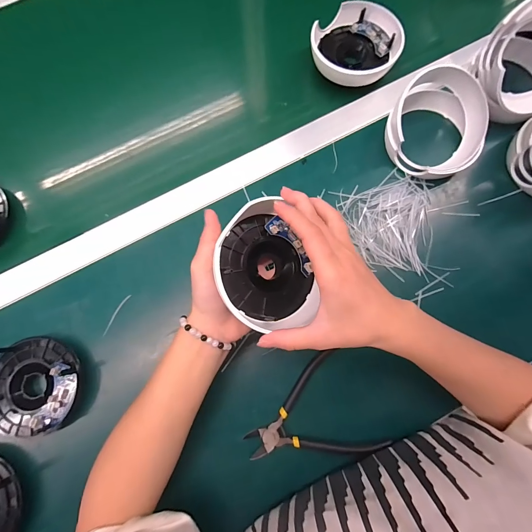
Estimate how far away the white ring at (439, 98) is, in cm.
35.8
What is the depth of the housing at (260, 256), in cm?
28.2
